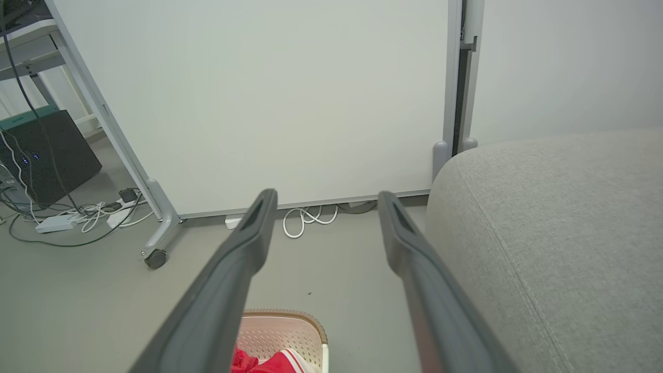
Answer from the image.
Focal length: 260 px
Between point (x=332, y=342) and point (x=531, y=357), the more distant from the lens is point (x=332, y=342).
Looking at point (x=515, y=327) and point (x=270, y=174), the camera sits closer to point (x=515, y=327).
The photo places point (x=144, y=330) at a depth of 62.7 cm.
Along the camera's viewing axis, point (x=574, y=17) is 51.7 cm out.
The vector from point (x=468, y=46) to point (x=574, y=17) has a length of 22.9 cm.
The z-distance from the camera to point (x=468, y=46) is 57.6 cm.
